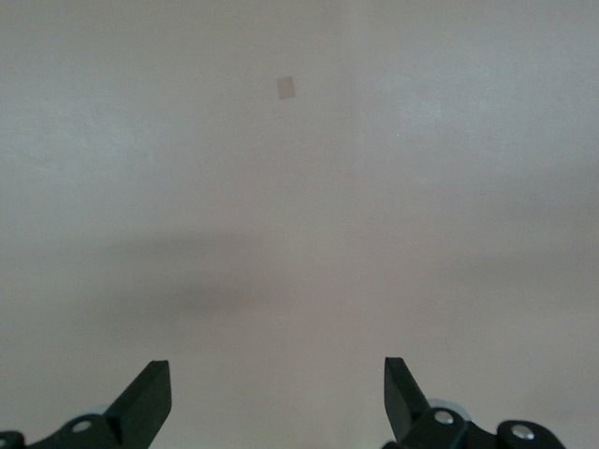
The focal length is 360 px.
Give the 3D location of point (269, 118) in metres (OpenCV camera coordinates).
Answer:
(-0.049, -0.161, 0.530)

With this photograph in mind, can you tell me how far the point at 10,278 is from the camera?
57.8 centimetres

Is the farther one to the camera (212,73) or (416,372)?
(416,372)

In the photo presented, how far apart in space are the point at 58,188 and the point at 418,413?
2.010 feet

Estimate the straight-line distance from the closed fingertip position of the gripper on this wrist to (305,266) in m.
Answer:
0.406

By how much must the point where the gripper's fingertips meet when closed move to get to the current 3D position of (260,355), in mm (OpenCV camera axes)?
(-59, 149, 435)

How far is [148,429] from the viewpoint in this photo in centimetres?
13.1

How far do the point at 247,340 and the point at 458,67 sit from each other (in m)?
0.523

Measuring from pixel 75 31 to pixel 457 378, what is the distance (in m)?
0.792

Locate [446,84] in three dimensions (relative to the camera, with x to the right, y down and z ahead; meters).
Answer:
(0.208, -0.207, 0.518)

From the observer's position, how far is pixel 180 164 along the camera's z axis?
21.39 inches

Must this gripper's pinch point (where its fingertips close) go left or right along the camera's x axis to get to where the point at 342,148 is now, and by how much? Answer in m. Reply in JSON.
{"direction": "right", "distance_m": 0.069}

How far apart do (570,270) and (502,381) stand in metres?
0.212

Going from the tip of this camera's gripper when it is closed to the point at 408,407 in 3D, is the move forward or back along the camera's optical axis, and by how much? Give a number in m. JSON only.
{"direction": "back", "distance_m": 0.050}

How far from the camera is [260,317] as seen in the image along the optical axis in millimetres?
586

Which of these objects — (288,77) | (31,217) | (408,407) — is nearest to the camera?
(408,407)

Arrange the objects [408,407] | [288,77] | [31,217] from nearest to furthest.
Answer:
1. [408,407]
2. [288,77]
3. [31,217]

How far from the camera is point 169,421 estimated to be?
2.044 ft

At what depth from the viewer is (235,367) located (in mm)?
603

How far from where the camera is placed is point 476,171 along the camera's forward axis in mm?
540

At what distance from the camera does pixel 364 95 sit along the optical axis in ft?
1.714

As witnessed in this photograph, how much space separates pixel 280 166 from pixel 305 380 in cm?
35.4

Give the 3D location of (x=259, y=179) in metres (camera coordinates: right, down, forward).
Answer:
(-0.064, -0.074, 0.546)

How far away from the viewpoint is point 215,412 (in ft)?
2.032

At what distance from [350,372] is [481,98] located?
472mm

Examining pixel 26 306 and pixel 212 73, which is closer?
pixel 212 73
